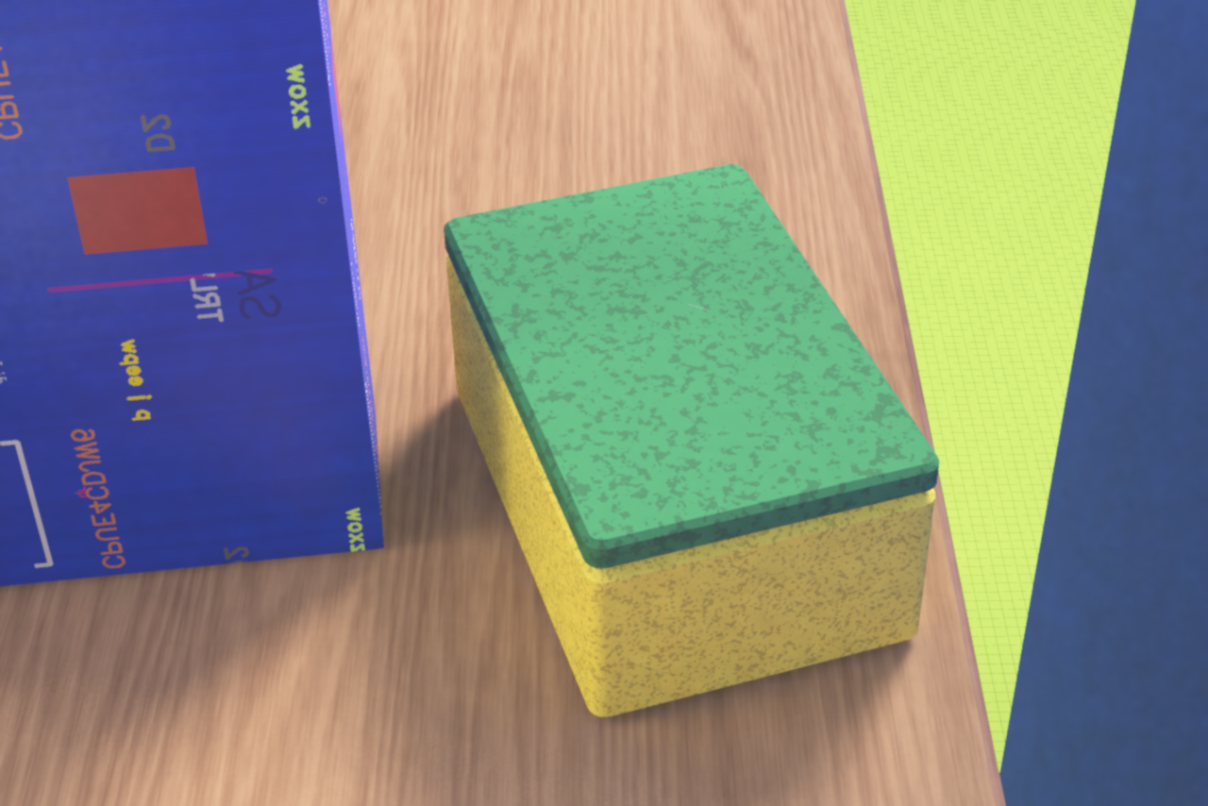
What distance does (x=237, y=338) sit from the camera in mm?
319

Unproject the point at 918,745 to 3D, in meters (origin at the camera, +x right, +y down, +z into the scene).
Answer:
(0.050, 0.054, 0.319)

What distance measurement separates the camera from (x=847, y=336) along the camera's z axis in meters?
0.333

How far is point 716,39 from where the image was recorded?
48.4 centimetres

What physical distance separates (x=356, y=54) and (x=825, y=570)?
21.9 cm

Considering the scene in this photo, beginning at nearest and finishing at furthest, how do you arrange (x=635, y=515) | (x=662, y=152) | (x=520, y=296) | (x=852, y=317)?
(x=635, y=515)
(x=520, y=296)
(x=852, y=317)
(x=662, y=152)

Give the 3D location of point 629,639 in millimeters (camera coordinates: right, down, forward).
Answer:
(4, 36, 311)

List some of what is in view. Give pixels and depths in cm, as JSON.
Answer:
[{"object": "sponge", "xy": [686, 437], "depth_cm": 31.4}]

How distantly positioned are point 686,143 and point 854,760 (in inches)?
6.93

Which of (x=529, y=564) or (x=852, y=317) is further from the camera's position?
(x=852, y=317)

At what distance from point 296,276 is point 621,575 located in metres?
0.068

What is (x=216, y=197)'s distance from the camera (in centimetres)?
30.2

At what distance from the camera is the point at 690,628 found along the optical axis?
1.031ft

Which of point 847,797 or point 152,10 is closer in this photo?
point 152,10

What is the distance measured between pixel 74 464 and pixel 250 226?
2.21 inches

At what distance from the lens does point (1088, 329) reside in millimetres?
1039

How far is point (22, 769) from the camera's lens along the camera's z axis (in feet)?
1.043

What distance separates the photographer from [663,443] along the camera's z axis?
31.3 centimetres
